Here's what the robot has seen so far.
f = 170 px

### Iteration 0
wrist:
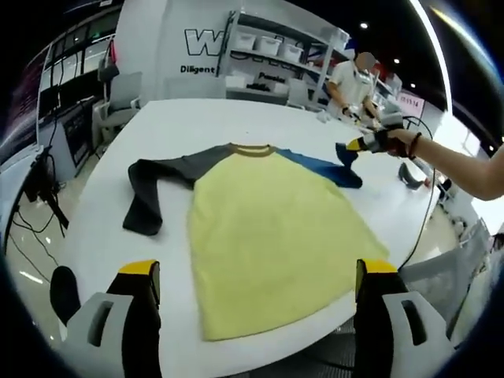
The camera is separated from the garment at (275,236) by 261 mm.
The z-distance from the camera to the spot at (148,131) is 464 mm.
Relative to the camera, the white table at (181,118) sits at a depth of 594 mm.

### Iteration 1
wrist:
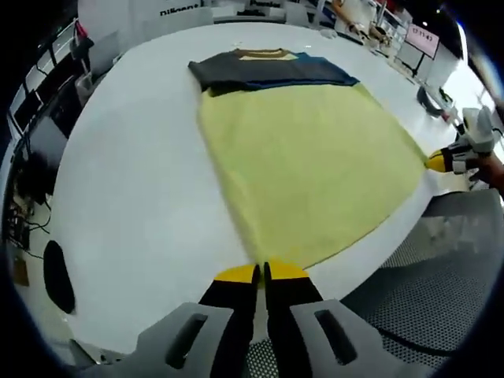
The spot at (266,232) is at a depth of 136 mm.
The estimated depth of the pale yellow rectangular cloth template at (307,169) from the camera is 165 mm.

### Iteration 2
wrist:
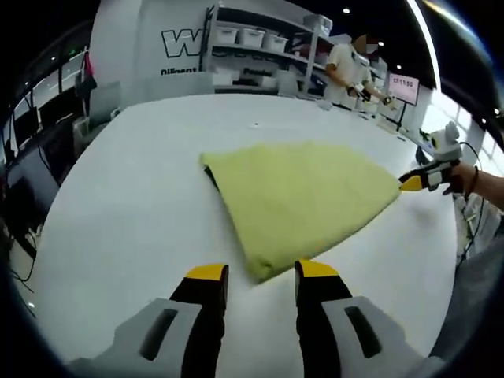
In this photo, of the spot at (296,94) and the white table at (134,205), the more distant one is the spot at (296,94).

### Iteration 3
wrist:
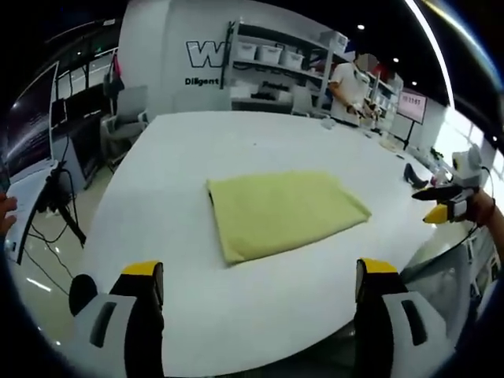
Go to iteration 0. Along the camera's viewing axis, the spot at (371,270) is 73 mm out.
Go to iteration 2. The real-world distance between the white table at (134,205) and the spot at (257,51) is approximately 2747 mm.
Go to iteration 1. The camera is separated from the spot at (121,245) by 117 mm.
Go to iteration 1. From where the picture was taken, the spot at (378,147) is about 195 mm away.
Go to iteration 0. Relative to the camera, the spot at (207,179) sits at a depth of 328 mm.
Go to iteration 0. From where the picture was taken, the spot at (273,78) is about 2475 mm away.
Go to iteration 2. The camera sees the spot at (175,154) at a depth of 264 mm.
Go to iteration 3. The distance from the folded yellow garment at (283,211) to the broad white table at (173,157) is 362 mm.
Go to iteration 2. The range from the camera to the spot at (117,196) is 170 mm.
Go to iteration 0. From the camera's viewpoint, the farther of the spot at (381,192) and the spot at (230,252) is the spot at (381,192).
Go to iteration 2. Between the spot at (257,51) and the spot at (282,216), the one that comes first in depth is the spot at (282,216).
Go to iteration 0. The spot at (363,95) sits 1205 mm from the camera.
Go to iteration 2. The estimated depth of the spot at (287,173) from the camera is 244 mm.
